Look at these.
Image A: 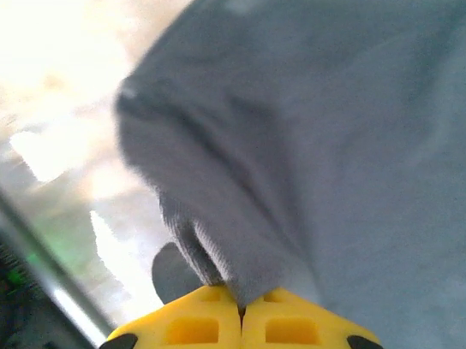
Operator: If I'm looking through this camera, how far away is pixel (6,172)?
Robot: approximately 201 millimetres
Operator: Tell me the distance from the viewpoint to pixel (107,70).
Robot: approximately 201 millimetres
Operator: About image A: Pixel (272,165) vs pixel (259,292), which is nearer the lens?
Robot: pixel (259,292)
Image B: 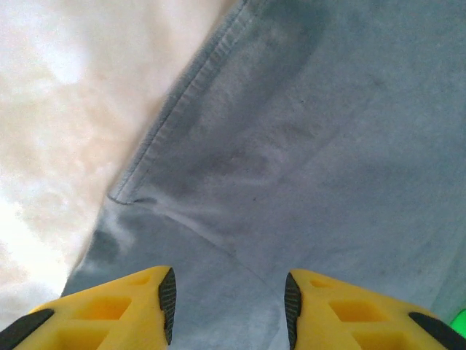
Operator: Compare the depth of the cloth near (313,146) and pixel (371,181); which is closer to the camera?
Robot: the cloth near (313,146)
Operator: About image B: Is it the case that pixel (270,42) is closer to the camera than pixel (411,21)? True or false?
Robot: true
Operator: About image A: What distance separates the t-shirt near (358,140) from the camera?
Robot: approximately 225 millimetres
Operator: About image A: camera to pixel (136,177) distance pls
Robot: approximately 215 millimetres
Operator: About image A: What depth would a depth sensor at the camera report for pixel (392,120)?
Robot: approximately 216 millimetres
